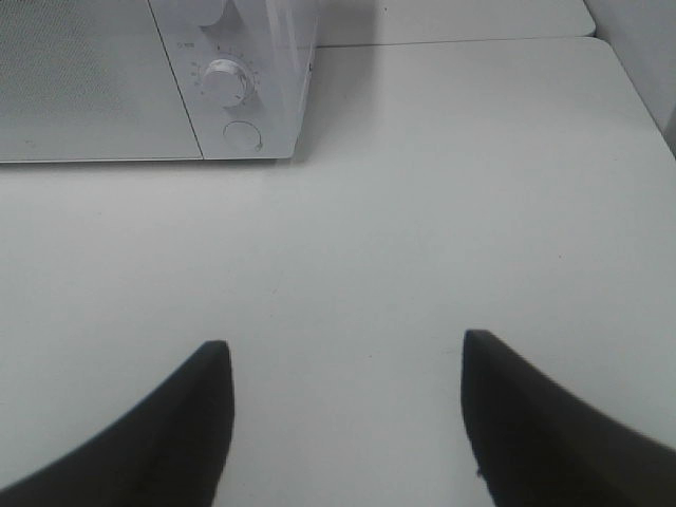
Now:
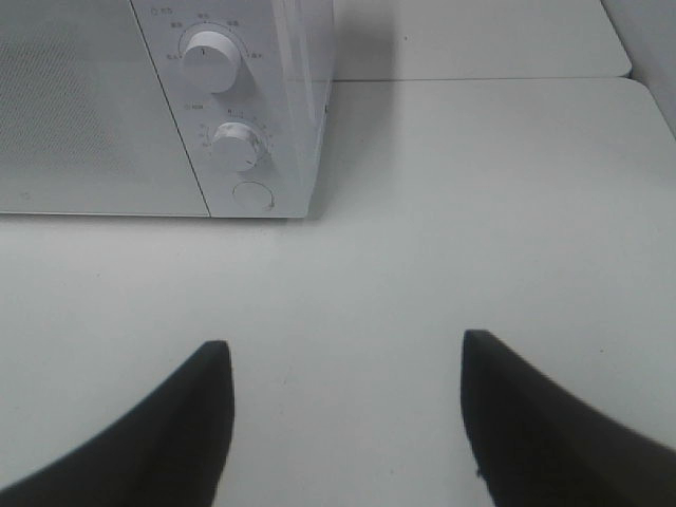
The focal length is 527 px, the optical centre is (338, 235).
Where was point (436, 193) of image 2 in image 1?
[414, 138]
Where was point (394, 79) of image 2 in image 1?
[375, 44]
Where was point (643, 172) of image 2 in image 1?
[606, 115]
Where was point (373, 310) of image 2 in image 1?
[356, 236]
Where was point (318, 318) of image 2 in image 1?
[305, 244]
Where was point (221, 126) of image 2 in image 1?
[211, 63]
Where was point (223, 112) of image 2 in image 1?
[213, 49]
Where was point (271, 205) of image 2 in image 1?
[260, 145]
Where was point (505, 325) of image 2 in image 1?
[477, 245]
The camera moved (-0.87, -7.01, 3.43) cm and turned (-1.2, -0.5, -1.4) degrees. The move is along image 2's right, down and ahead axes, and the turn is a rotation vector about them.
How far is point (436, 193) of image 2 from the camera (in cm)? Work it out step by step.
In image 1: (414, 138)
Lens distortion: small
Without the rotation = (414, 138) rotated by (1.2, 0.5, 1.4) degrees = (422, 128)
Disparity in y = 128 - 193 = -65 px
Pixels from centre = 128 - 235 = -107 px
Depth = (focal length * move down - pixels from centre * move ahead) / disparity = (527 * (-7.01) - (-107) * 3.43) / (-65) = (-3694.27 - (-367.01)) / (-65) = -3327.26 / (-65) = 51.2 cm
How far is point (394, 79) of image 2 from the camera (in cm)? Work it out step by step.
In image 1: (375, 44)
Lens distortion: small
Without the rotation = (375, 44) rotated by (1.2, 0.5, 1.4) degrees = (385, 32)
Disparity in y = 32 - 79 = -47 px
Pixels from centre = 32 - 235 = -203 px
Depth = (focal length * move down - pixels from centre * move ahead) / disparity = (527 * (-7.01) - (-203) * 3.43) / (-47) = (-3694.27 - (-696.29)) / (-47) = -2997.98 / (-47) = 63.8 cm
